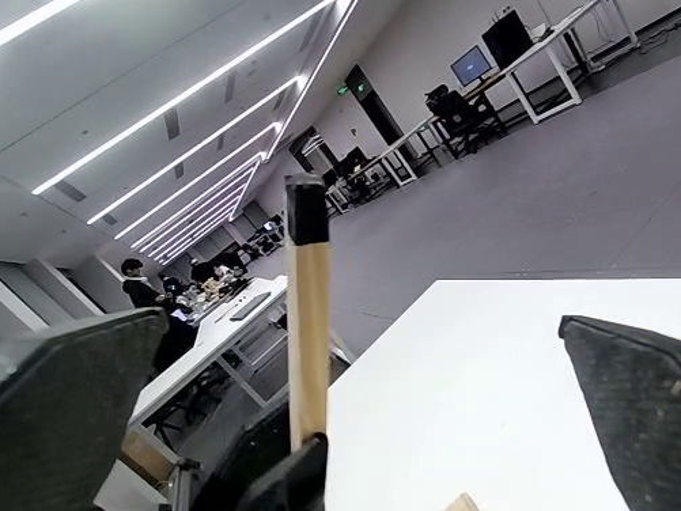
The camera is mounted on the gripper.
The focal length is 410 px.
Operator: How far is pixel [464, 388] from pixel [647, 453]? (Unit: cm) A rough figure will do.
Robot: Roughly 48 centimetres.
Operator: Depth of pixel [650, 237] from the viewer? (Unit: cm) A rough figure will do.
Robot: Approximately 168 centimetres.
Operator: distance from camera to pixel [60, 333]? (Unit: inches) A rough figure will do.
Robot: Its depth is about 3 inches.
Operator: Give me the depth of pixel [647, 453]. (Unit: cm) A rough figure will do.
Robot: Around 7 centimetres.
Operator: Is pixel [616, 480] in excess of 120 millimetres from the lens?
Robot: no
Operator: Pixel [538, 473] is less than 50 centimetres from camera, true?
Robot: yes
